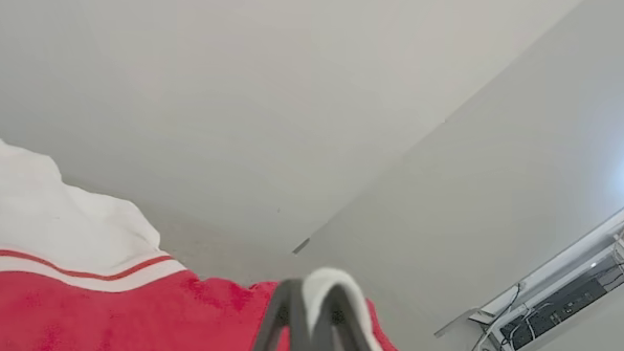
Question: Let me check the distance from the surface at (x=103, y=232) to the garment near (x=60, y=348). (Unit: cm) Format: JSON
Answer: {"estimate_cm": 10}

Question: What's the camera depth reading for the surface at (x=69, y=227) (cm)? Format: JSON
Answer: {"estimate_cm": 30}

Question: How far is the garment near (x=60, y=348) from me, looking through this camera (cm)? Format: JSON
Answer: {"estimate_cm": 24}

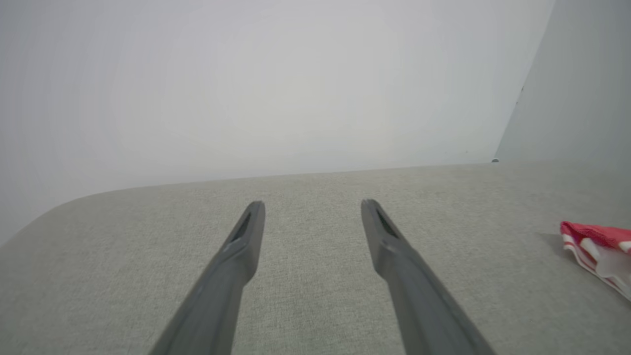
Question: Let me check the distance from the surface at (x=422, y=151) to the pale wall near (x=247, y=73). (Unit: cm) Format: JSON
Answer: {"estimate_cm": 50}

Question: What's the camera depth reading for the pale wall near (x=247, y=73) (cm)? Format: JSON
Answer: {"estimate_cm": 50}

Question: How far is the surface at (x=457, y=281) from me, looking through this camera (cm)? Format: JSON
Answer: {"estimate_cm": 22}

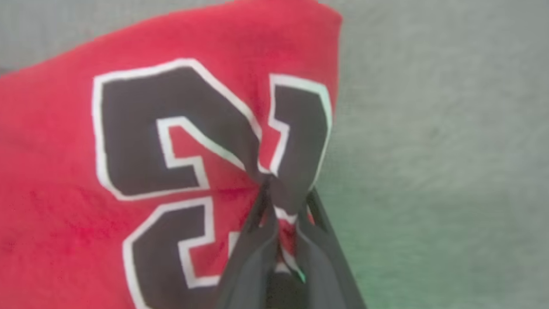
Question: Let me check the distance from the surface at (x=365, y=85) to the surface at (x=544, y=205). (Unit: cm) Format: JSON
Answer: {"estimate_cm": 10}

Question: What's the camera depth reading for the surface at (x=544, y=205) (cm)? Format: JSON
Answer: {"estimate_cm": 13}

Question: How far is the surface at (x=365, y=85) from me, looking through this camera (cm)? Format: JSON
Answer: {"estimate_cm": 15}

